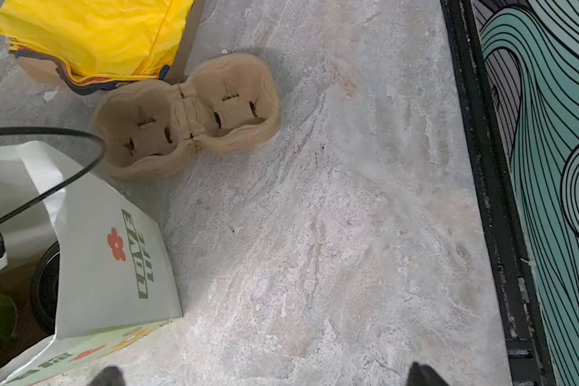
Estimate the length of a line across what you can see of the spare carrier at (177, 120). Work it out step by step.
Actual span ~ 21.2 cm
Edges: (105, 142), (278, 90)
Span in the image = sqrt((278 - 105)**2 + (142 - 90)**2) = 181 px
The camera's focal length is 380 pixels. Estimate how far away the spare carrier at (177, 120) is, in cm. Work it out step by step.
Depth = focal length * actual span / span in the image = 380 * 21.2 / 181 = 44.5 cm
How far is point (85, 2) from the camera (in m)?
0.521
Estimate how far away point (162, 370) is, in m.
0.422
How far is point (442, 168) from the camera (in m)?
0.494
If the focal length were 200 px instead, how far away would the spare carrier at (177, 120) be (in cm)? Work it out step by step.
Depth = focal length * actual span / span in the image = 200 * 21.2 / 181 = 23.4 cm
